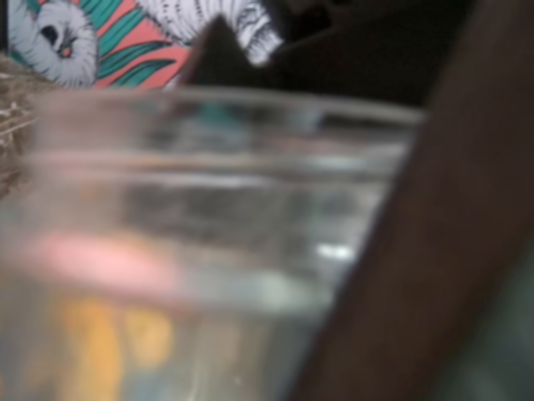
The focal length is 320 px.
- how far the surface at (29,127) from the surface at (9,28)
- approx. 0.324 m
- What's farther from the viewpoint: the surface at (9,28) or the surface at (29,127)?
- the surface at (9,28)
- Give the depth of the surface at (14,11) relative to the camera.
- approx. 0.578 m
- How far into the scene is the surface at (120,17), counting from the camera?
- approx. 0.570 m
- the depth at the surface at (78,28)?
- approx. 0.584 m
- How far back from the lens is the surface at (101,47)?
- approx. 0.598 m
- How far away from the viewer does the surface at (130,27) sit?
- approx. 0.576 m
